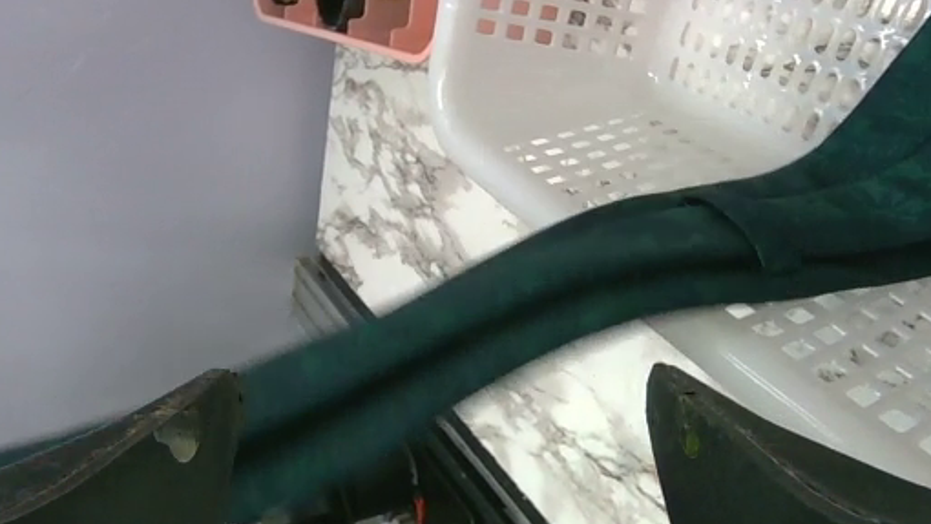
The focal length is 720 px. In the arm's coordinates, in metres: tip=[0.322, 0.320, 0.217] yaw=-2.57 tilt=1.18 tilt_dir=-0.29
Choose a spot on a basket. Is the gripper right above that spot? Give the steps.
Basket: pixel (612, 6)
Spot straight below the gripper: (742, 334)
Offset right in the image ≈ -0.121 m
Offset up in the image ≈ 0.130 m
Image right, in the arm's axes = (cos(yaw), sin(yaw)) = (cos(-2.57), sin(-2.57)) = (-0.841, -0.541)
Image up, in the arm's axes = (-sin(yaw), cos(yaw)) = (0.541, -0.841)
Move = offset right × image right + offset up × image up = -0.121 × (-0.841, -0.541) + 0.130 × (0.541, -0.841) = (0.172, -0.044) m
New position = tip + move = (0.322, 0.320) + (0.172, -0.044) = (0.494, 0.276) m
Length of the move = √(0.172² + (-0.044)²) = 0.178 m
Lined up (within 0.02 m)? 0.178 ≥ 0.02, so no
